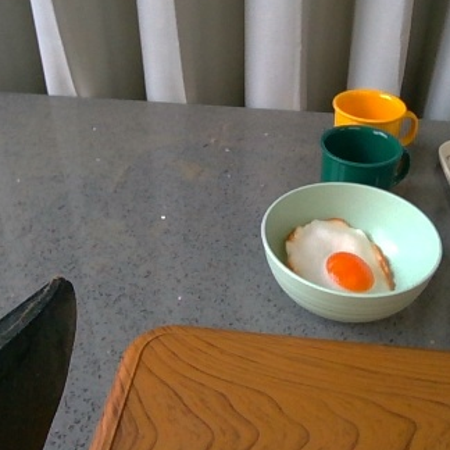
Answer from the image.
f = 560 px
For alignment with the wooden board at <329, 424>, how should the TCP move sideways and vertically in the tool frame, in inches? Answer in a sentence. The planar move that aligns the end effector with the wooden board at <329, 424> is 1.6 inches right and 8.3 inches down.
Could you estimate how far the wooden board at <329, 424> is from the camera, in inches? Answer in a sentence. Measured from the camera, the wooden board at <329, 424> is 12.5 inches away.
